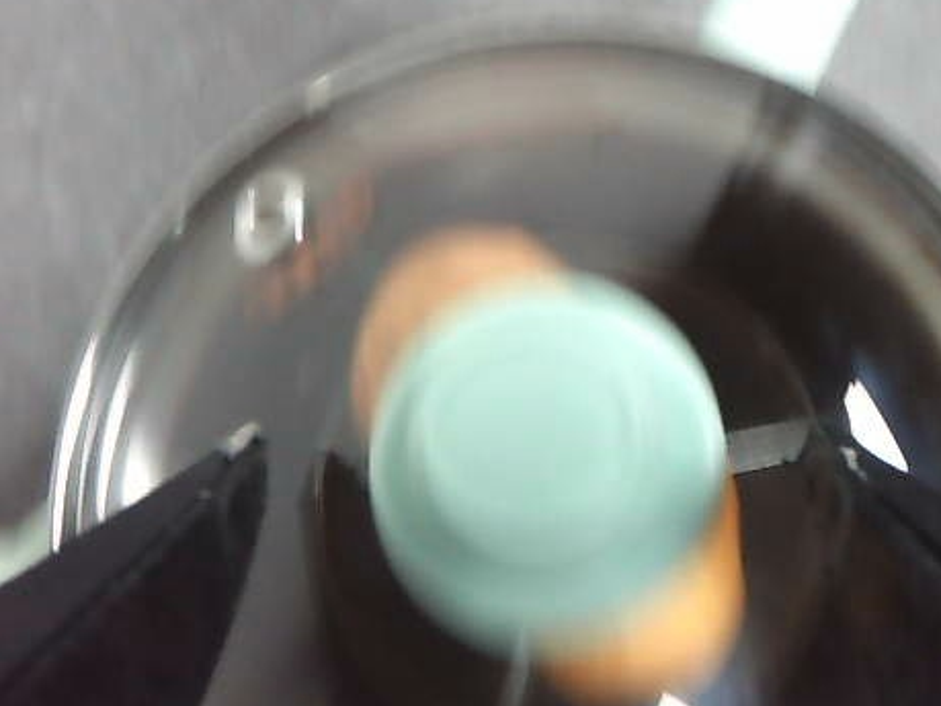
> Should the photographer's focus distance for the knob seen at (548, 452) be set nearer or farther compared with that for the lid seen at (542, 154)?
nearer
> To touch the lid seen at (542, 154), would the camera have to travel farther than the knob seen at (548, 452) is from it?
yes
